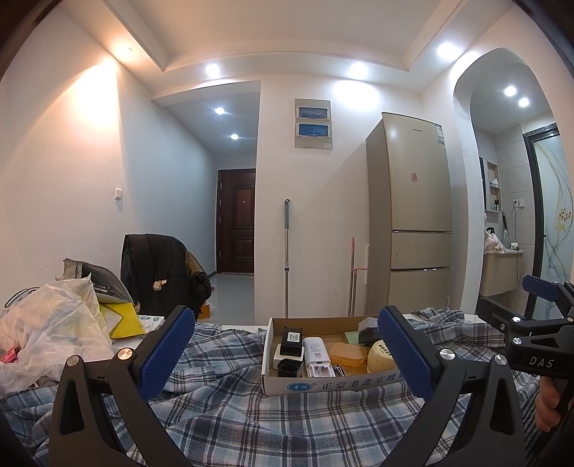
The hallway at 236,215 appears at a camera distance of 171.1in.
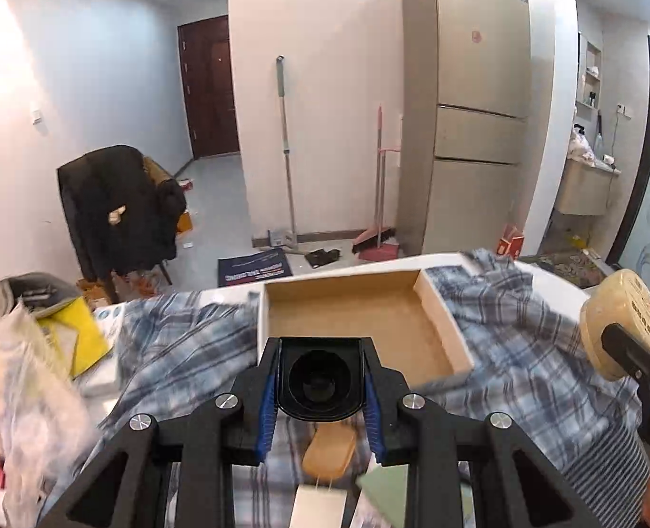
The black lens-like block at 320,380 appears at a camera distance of 4.0in.
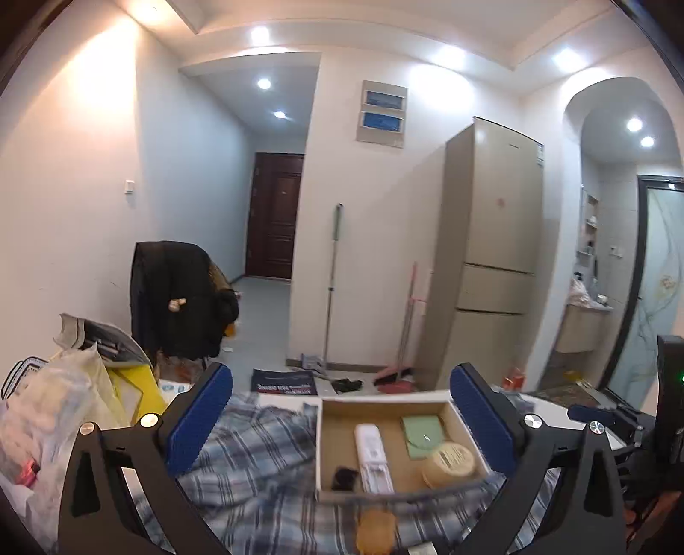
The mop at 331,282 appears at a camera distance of 68.2in.
